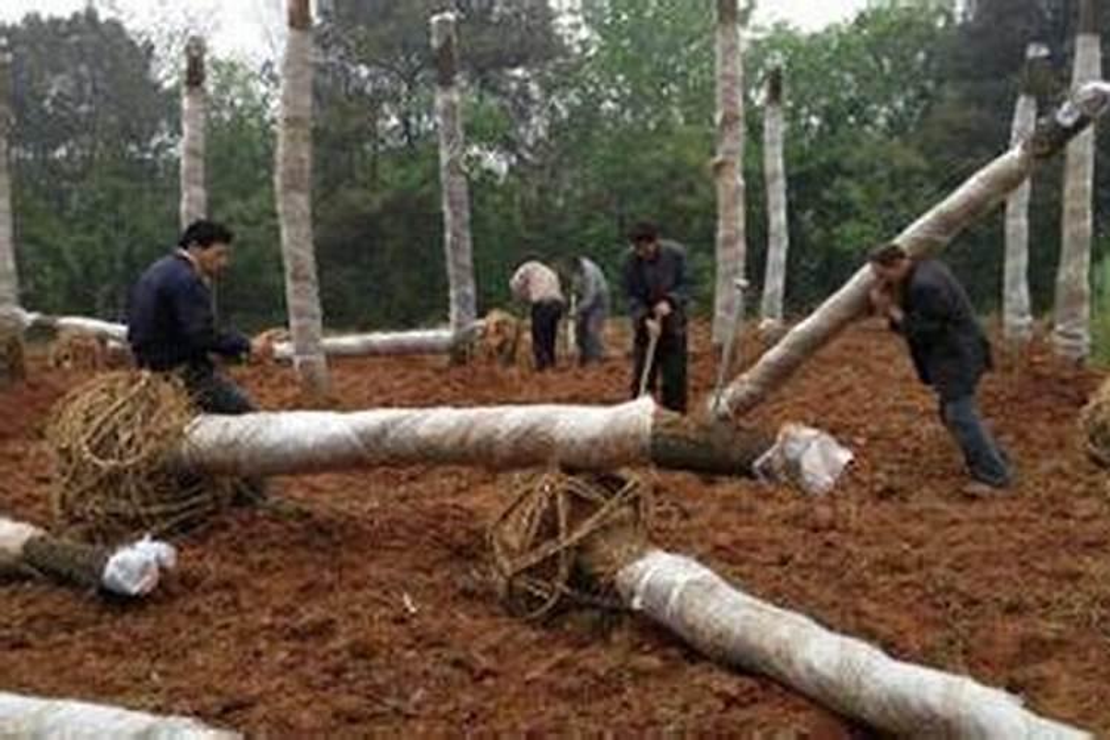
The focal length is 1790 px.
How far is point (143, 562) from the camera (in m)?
7.055
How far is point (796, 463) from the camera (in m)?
5.914
